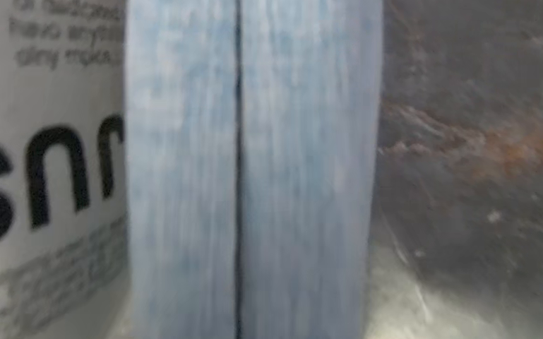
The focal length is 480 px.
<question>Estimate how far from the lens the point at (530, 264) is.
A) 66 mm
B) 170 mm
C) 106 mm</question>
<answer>C</answer>
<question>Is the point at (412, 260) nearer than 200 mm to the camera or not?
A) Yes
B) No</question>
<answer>A</answer>
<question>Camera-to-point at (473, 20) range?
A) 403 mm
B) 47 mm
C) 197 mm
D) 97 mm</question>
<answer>D</answer>
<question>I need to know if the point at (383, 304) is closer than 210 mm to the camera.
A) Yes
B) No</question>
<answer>A</answer>
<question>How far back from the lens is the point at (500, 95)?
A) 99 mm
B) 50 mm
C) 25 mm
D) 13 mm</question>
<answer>A</answer>
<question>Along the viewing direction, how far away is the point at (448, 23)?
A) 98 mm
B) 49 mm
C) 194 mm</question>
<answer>A</answer>
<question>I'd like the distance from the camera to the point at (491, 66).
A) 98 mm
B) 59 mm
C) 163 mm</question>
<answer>A</answer>
